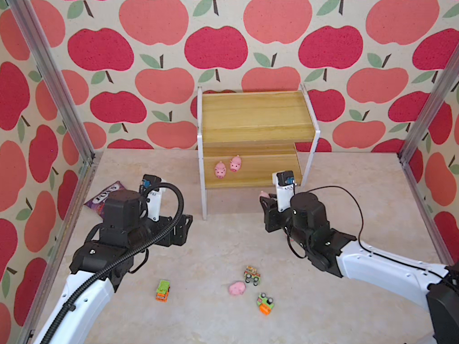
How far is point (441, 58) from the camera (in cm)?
98.1
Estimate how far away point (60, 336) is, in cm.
44.3
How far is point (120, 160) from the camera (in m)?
1.214
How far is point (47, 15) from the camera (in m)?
0.885
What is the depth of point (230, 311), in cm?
87.2
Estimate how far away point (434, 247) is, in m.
1.002
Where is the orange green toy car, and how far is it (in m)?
(162, 292), 0.875 m
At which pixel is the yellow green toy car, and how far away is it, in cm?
(251, 275), 90.3 cm
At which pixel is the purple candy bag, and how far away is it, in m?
(97, 202), 1.062 m
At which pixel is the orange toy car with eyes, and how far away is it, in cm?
(265, 303), 85.9 cm
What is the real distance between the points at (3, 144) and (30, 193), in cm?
16.5
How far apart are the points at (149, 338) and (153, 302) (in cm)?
9.0
